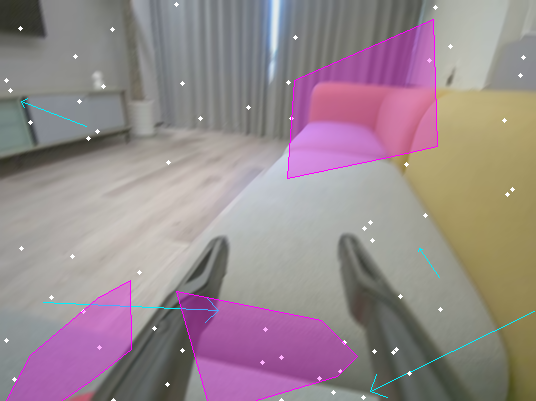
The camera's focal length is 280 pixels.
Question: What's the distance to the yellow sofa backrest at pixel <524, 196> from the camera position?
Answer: 17 inches

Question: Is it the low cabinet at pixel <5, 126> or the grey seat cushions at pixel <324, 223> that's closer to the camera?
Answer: the grey seat cushions

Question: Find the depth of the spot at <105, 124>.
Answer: 97 inches

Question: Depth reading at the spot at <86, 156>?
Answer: 92 inches

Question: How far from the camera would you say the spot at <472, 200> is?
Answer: 24 inches

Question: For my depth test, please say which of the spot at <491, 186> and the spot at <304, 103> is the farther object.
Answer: the spot at <304, 103>

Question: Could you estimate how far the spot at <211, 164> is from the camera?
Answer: 90 inches

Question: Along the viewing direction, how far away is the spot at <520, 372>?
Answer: 14 inches

